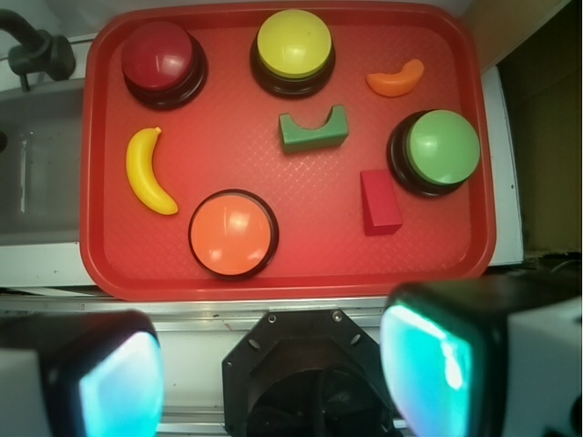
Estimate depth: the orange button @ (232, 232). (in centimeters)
Around 26.4 cm.

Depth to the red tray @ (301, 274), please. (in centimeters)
Around 29.6 cm.

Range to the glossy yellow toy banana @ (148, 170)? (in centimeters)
Around 29.0 cm.

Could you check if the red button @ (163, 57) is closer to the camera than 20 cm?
No.

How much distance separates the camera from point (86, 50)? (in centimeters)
Around 31.5 cm.

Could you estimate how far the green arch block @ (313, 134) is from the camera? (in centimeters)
Around 28.6 cm.

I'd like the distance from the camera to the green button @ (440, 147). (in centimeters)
Around 27.3 cm.

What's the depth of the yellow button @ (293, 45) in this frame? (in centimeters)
Around 28.5 cm.

